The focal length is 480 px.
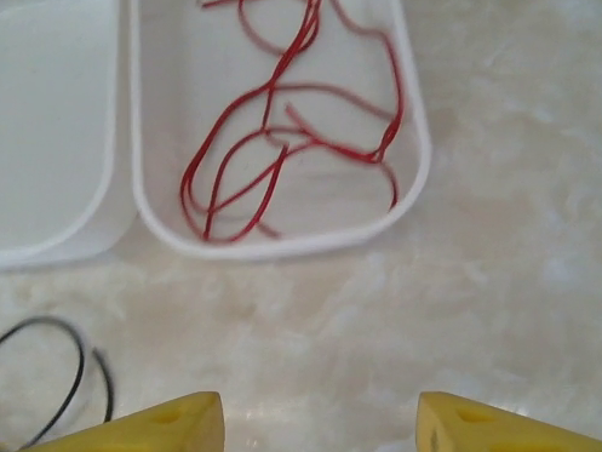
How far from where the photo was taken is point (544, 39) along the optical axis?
33.6cm

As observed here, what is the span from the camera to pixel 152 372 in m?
0.299

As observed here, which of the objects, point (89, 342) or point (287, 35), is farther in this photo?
point (287, 35)

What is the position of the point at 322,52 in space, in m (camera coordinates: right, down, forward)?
(0.016, -0.126, 0.348)

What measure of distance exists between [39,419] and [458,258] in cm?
28.2

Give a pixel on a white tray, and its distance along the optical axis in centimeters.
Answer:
(282, 245), 24.4 centimeters

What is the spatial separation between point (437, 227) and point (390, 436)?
0.431ft

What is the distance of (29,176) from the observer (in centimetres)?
34.6

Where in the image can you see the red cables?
[279,167]

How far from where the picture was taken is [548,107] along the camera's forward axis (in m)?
0.321

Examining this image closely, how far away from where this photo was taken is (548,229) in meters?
0.297

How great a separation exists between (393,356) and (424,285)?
48 mm

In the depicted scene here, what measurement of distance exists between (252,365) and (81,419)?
4.38 inches

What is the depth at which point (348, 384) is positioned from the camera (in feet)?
0.930

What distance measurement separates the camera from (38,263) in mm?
321

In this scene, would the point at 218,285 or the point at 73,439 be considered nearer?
the point at 73,439

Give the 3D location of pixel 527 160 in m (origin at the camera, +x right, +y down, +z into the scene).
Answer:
(0.151, -0.043, 0.311)

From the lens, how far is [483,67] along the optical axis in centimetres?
33.5

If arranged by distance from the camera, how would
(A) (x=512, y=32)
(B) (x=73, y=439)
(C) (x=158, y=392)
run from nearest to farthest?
(B) (x=73, y=439), (C) (x=158, y=392), (A) (x=512, y=32)
